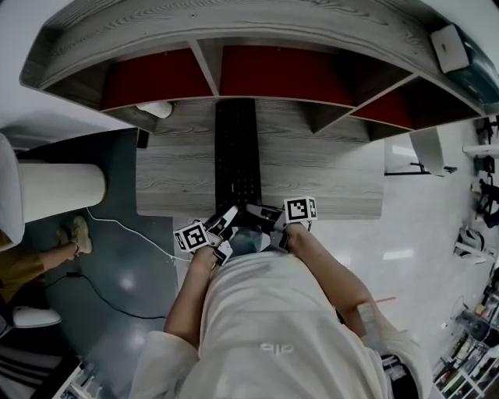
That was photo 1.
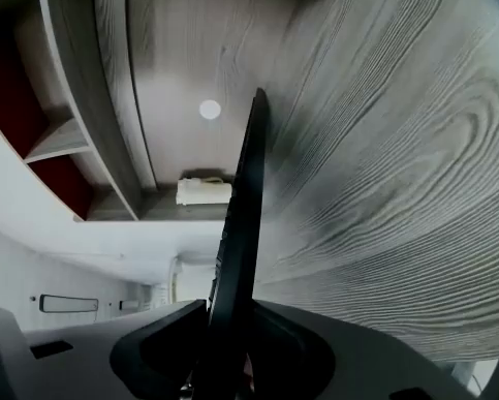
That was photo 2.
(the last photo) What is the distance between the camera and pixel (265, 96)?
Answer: From the lens, pixel (265, 96) is about 31.1 cm away.
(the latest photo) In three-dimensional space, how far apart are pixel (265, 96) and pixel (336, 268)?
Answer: Taking depth into account, pixel (265, 96) and pixel (336, 268) are 33.8 cm apart.
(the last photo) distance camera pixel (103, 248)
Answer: The distance between the lens and pixel (103, 248) is 89.9 cm.
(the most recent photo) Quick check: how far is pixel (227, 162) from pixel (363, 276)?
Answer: Measured in 3D, the distance from pixel (227, 162) to pixel (363, 276) is 45.6 cm.
